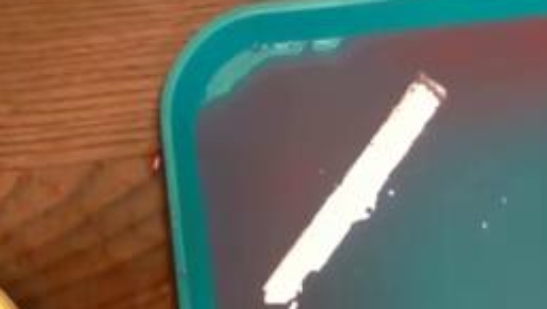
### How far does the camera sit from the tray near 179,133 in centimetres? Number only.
28.9

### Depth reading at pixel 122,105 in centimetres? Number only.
30.2

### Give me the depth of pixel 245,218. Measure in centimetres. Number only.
29.4

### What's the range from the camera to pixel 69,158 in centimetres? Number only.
29.8

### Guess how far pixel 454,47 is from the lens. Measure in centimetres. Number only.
31.0

